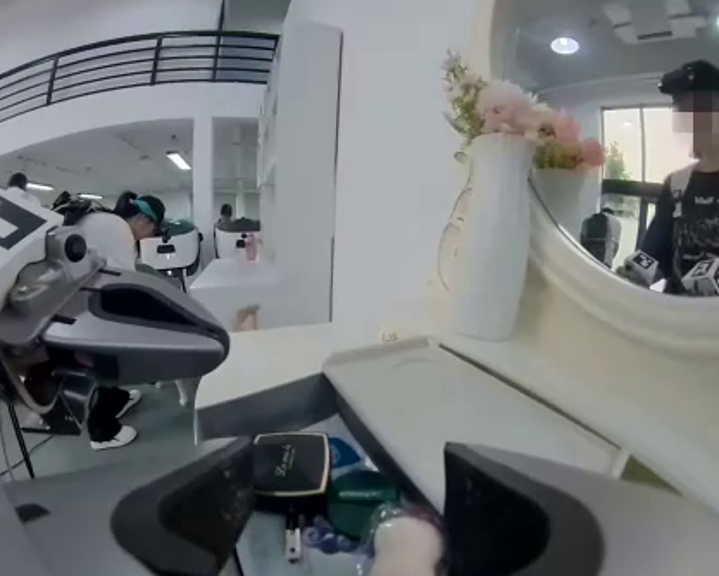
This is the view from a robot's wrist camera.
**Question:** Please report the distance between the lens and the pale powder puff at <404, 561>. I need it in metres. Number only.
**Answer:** 0.087

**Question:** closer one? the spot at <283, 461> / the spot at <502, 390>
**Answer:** spot at <283, 461>

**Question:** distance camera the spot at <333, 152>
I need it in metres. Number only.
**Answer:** 1.034

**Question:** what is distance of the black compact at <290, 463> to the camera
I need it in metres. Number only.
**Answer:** 0.160

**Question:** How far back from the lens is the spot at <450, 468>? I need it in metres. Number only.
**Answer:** 0.069

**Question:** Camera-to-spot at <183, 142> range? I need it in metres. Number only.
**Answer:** 3.036

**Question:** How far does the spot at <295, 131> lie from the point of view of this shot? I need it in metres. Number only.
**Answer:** 0.963

